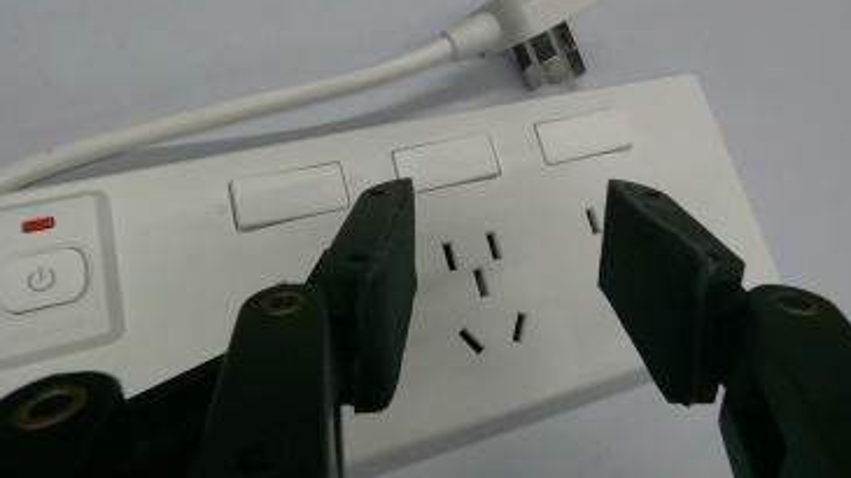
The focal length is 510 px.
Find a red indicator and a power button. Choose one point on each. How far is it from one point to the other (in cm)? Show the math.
Red indicator: at (38, 225), depth ~ 12.1 cm
Power button: at (43, 278), depth ~ 11.8 cm
Difference across the image ~ 1.3 cm
Depth difference = 12.1 - 11.8 = 0.3 cm
Distance = sqrt(difference across the image**2 + depth difference**2) = sqrt(1.3**2 + 0.3**2) = 1.3 cm
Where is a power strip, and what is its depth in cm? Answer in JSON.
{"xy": [157, 287], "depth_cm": 12.4}
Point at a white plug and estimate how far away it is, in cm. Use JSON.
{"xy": [539, 17], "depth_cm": 15.6}
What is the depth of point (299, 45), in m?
0.175
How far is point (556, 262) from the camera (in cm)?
14.3
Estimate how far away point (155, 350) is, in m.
0.120
